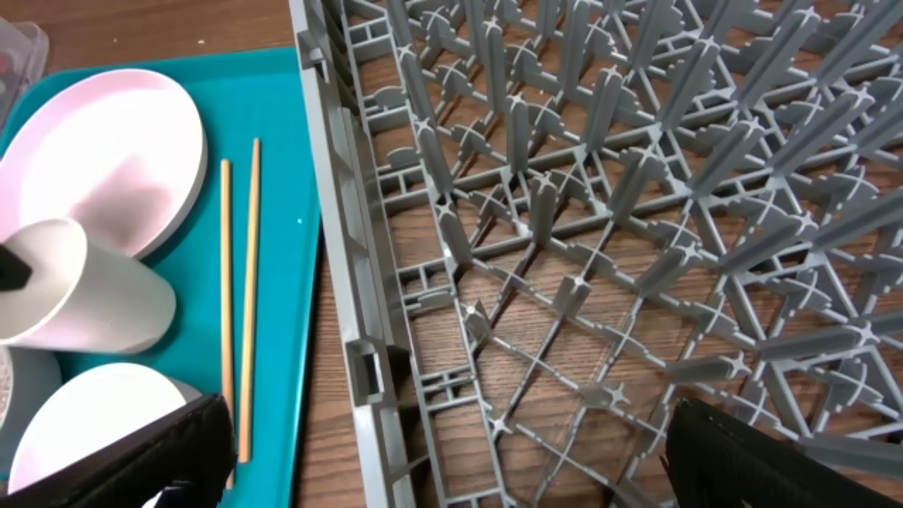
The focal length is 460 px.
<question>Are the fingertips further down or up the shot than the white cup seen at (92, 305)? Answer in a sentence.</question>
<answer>In the shot, the fingertips appear further down.</answer>
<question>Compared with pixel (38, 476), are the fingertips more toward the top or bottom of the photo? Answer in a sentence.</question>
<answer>The fingertips are closer to the top edge than pixel (38, 476).</answer>
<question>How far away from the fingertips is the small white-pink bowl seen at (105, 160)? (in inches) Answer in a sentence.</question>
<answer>That's about 17 inches.</answer>
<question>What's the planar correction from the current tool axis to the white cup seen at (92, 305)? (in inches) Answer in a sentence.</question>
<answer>The gripper should go 8 inches left and 3 inches down.</answer>
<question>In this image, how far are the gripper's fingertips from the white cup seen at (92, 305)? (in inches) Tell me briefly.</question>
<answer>Looks like 11 inches.</answer>
